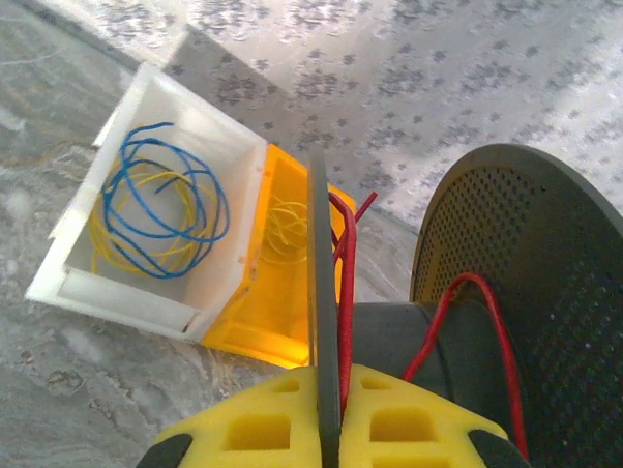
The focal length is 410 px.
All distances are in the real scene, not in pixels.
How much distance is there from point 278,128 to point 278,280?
7.26 inches

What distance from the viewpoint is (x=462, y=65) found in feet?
1.311

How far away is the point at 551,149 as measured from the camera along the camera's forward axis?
503 mm

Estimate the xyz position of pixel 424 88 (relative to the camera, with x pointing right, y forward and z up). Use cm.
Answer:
(12.0, 42.6, 15.4)

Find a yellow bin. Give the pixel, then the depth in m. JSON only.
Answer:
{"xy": [248, 328], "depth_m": 0.334}

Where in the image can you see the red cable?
[346,288]

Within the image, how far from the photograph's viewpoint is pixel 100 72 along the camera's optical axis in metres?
0.372

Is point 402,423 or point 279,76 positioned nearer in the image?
point 402,423

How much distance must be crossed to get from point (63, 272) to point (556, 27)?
1.454 feet

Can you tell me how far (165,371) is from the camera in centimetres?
32.3

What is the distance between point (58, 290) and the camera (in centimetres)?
25.9

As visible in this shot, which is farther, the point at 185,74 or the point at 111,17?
the point at 185,74

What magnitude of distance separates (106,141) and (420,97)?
31.7 centimetres

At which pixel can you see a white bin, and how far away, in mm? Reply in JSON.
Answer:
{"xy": [118, 297], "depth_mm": 278}

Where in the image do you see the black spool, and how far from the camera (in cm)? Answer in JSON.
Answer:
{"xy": [562, 297], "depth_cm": 10.2}

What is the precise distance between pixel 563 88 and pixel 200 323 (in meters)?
0.427

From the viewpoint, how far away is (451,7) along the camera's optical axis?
0.347 metres

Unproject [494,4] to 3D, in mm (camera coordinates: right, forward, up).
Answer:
(157, 343, 197)

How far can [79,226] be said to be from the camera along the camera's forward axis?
0.245 metres

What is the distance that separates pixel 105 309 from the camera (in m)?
0.276

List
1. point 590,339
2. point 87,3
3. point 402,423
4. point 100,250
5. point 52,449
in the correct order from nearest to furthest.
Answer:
point 402,423 < point 590,339 < point 52,449 < point 100,250 < point 87,3
